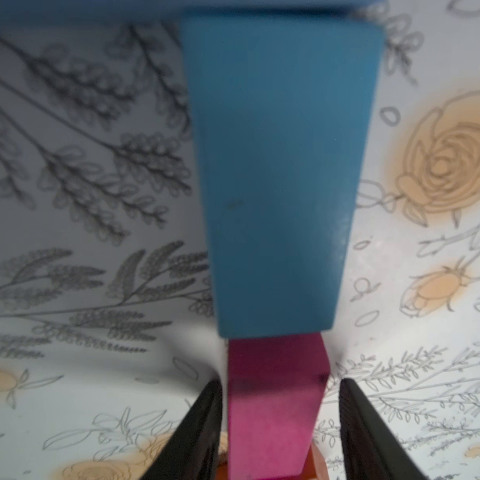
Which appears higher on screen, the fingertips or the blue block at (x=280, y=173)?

the blue block at (x=280, y=173)

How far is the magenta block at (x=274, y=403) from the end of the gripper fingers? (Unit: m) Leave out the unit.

0.020

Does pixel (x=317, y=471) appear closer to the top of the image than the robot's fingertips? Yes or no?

no

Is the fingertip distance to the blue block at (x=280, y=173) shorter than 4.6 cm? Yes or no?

no

